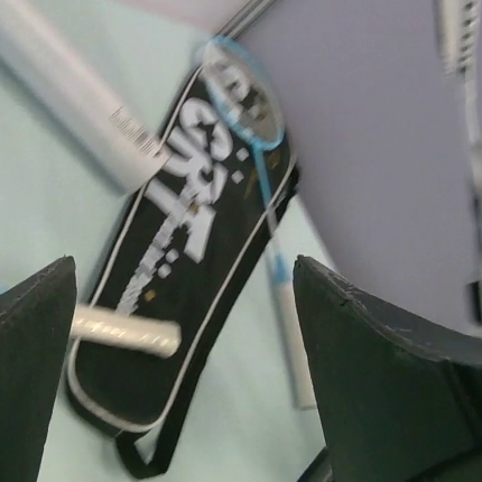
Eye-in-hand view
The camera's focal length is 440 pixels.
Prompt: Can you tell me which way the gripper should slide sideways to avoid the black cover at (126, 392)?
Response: Right

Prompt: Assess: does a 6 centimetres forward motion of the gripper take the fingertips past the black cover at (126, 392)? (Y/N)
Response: Y

